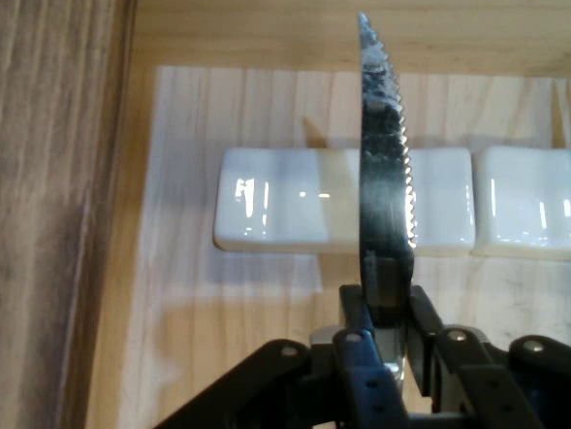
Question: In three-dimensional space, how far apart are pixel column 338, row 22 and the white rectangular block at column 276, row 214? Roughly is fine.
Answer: 8 cm

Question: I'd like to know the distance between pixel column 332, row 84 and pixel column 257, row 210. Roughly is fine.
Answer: 7 cm

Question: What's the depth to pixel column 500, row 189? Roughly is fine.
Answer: 23 cm

